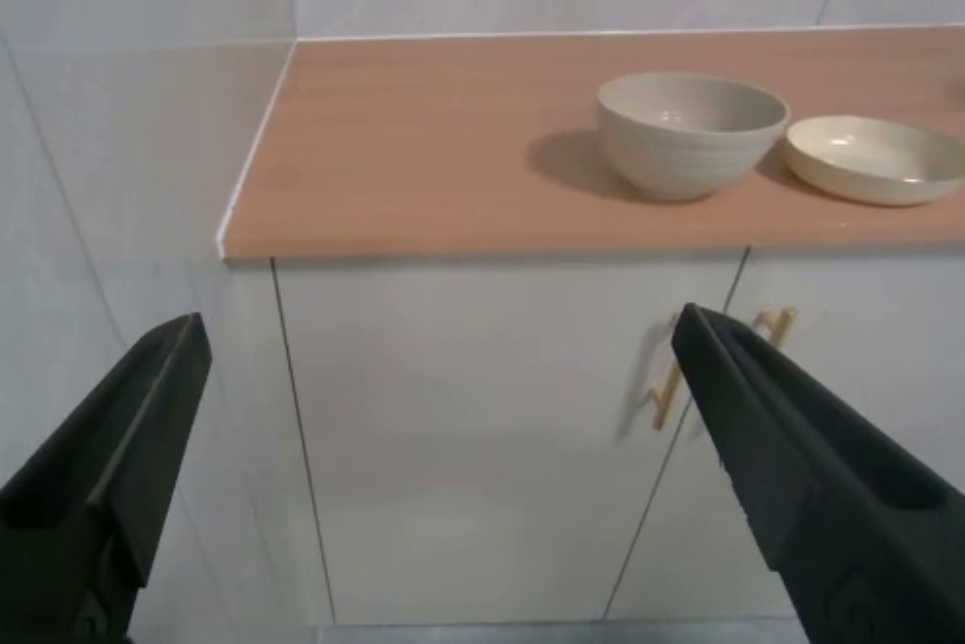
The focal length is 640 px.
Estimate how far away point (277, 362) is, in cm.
55.8
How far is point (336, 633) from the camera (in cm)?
97.8
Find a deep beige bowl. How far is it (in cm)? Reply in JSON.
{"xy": [689, 133], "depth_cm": 44.9}
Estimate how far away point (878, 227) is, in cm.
48.3
